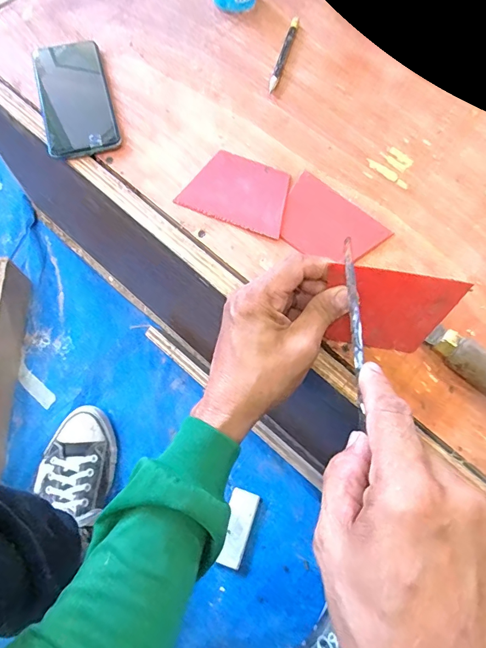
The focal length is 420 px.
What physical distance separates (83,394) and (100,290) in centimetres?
18.2

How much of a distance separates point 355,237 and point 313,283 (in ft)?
0.34

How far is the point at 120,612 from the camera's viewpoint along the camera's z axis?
27.5cm

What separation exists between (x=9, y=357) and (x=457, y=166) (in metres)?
0.67

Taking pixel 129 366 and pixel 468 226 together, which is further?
pixel 129 366

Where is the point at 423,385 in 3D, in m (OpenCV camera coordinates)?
(0.158, 0.054, 0.369)

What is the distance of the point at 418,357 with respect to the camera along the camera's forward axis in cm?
38.0

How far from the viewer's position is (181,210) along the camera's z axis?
0.42 metres

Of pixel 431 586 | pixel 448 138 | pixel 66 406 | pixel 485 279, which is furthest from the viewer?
pixel 66 406

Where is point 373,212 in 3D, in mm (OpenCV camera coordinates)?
(133, -114, 429)

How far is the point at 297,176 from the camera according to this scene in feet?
1.43

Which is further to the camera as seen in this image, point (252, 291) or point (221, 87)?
point (221, 87)

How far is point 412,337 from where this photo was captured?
1.207ft

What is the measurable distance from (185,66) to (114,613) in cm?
52.5

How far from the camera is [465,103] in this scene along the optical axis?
47.6 centimetres

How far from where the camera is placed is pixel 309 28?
509 millimetres

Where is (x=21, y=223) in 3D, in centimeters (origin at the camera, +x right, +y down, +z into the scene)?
(-40.8, -18.5, 77.8)

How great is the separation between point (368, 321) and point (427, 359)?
71 mm

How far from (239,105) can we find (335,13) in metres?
0.19

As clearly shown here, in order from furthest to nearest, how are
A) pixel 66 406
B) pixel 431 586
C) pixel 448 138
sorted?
pixel 66 406
pixel 448 138
pixel 431 586

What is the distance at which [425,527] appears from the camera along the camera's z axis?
0.17 metres

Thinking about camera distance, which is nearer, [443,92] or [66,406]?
[443,92]

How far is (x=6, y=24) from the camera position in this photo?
0.49 meters
